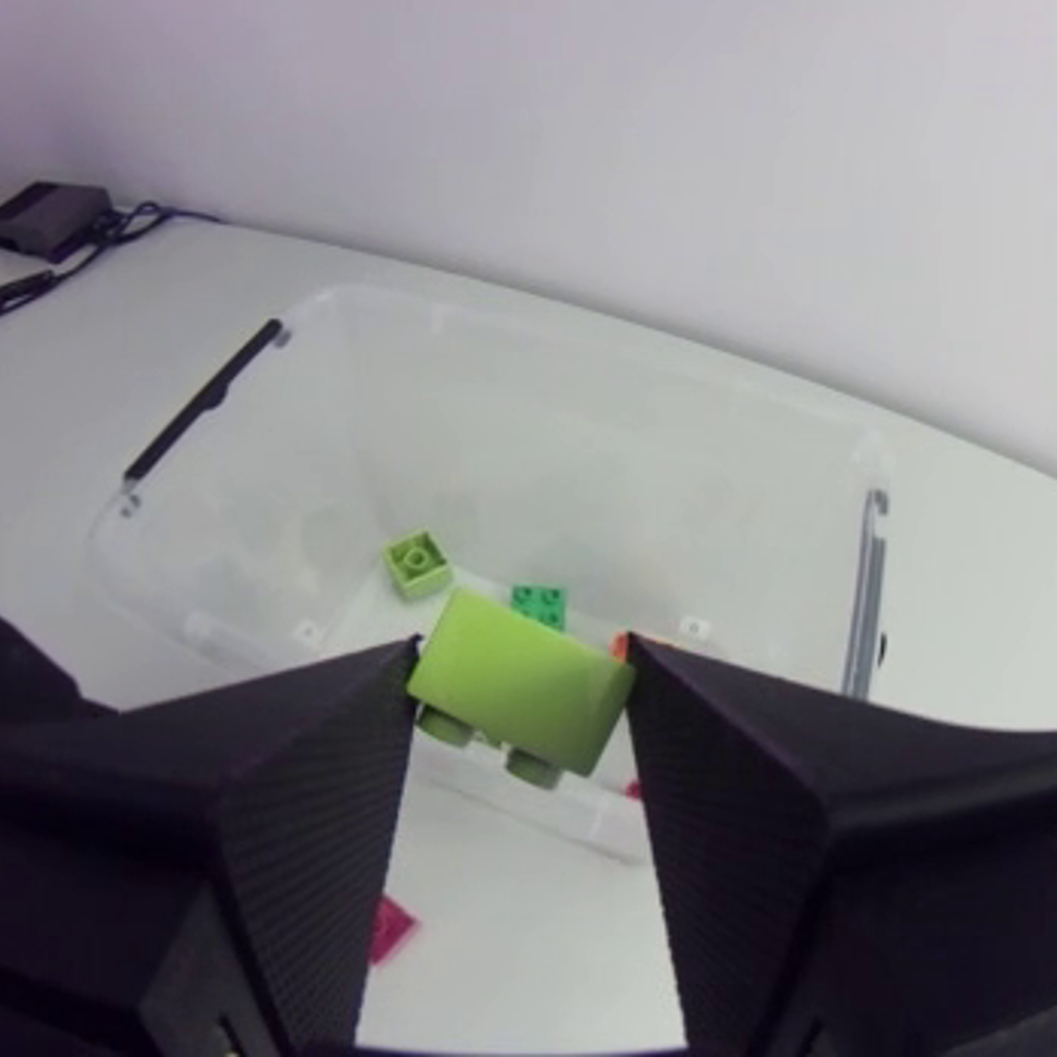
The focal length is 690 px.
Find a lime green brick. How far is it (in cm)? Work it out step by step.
Location: (508, 672)
Endpoints: (419, 650), (611, 734)
Span in the image = √((611 − 419)² + (734 − 650)²) = 210 px
Real span ≈ 3.0 cm
Distance = focal length × real span ÷ span in the image = 690 × 3.0 ÷ 210 = 9.9 cm
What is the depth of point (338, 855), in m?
0.063
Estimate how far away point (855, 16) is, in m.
0.337
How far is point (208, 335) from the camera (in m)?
0.599
